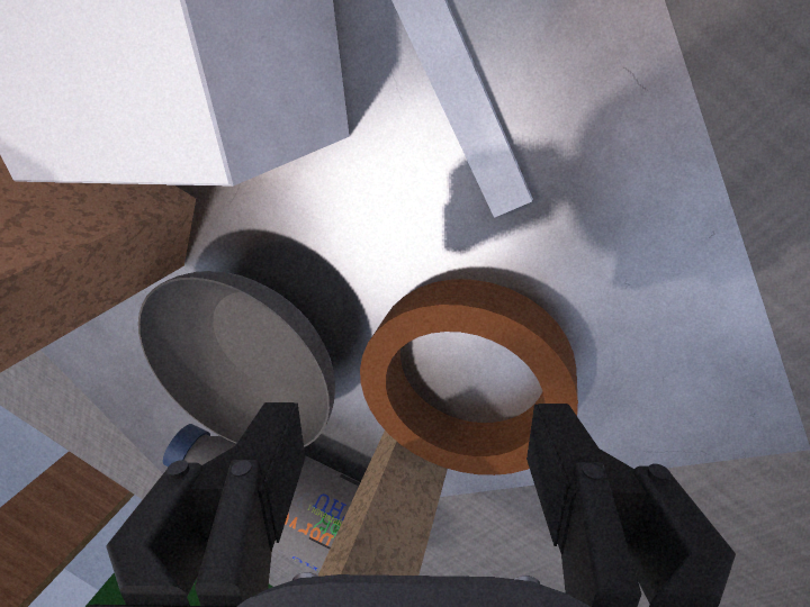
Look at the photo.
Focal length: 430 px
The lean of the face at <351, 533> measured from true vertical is 1 deg.
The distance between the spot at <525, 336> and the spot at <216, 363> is 7.6 inches.
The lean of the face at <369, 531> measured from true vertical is 0 deg.
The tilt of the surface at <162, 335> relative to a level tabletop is 65 deg.
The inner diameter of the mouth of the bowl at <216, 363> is 4.4 inches.
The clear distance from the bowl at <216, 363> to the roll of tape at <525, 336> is 0.5 inches.
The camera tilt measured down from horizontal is 55 deg.
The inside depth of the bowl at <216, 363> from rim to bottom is 1.2 inches.
